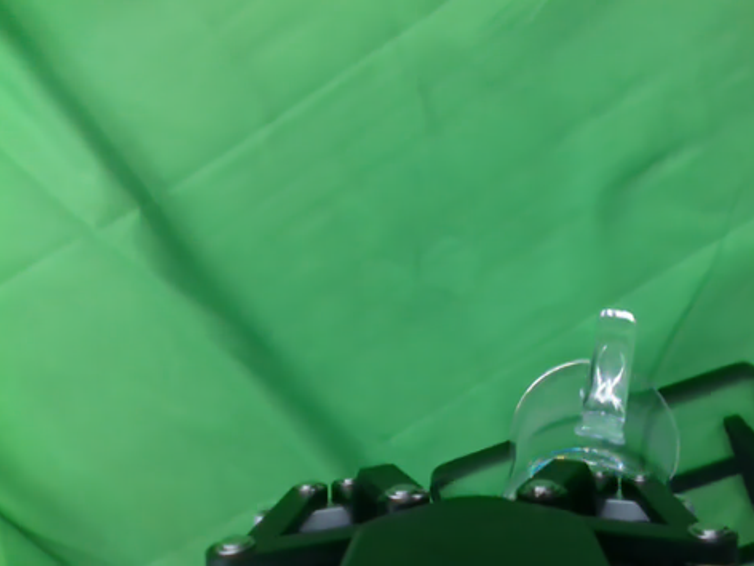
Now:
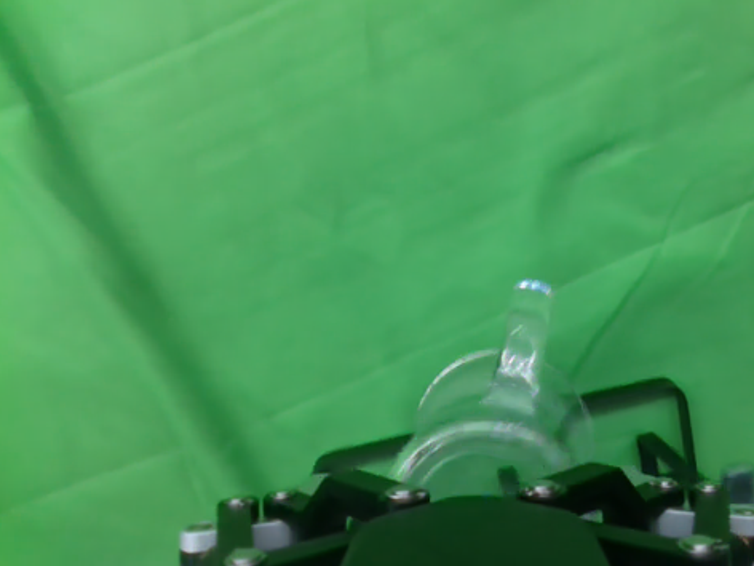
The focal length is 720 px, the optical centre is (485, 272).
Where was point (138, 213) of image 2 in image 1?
[245, 283]
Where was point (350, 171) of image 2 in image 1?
[422, 218]
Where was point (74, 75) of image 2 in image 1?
[171, 174]
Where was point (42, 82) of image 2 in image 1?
[145, 184]
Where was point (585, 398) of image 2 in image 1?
[663, 392]
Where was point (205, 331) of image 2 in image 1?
[318, 375]
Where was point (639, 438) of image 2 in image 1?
[725, 420]
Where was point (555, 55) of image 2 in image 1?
[596, 80]
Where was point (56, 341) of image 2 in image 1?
[196, 399]
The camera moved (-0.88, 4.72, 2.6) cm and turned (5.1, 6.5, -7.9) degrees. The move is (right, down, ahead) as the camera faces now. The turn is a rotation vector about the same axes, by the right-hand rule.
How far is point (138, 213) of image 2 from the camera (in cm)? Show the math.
In image 1: (245, 283)
Lens distortion: small
With the camera's turn undone = (245, 283) rotated by (-5.1, -6.5, 7.9) degrees = (146, 309)
Parallax in y = 309 − 213 = 96 px
Pixels from centre = 309 − 272 = 37 px
Depth = (focal length × move down − pixels from centre × move ahead) ÷ parallax = (720 × 4.72 − 37 × 2.6) ÷ 96 = (3398.4 − 96.2) ÷ 96 = 3302.2 ÷ 96 = 34.4 cm
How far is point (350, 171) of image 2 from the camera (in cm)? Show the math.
In image 1: (422, 218)
Lens distortion: small
With the camera's turn undone = (422, 218) rotated by (-5.1, -6.5, 7.9) degrees = (343, 268)
Parallax in y = 268 − 171 = 97 px
Pixels from centre = 268 − 272 = -4 px
Depth = (focal length × move down − pixels from centre × move ahead) ÷ parallax = (720 × 4.72 − (-4) × 2.6) ÷ 97 = (3398.4 − (-10.4)) ÷ 97 = 3408.8 ÷ 97 = 35.1 cm
